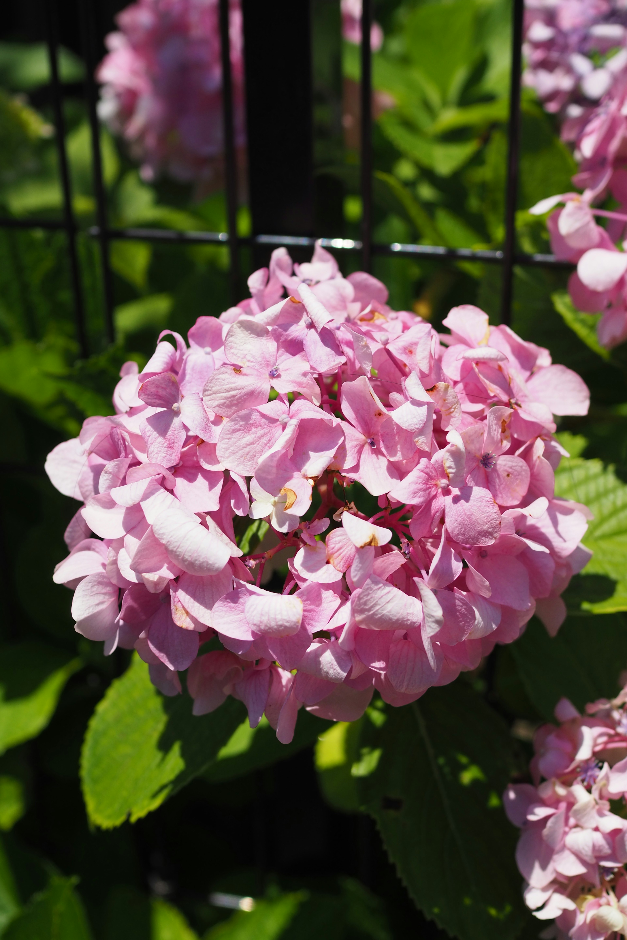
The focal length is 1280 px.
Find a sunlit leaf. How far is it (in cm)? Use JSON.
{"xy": [147, 746], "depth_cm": 49.3}
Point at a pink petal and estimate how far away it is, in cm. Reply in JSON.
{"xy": [190, 542], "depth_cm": 36.1}
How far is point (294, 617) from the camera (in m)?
0.360
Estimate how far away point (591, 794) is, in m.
0.423
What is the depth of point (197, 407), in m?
0.385
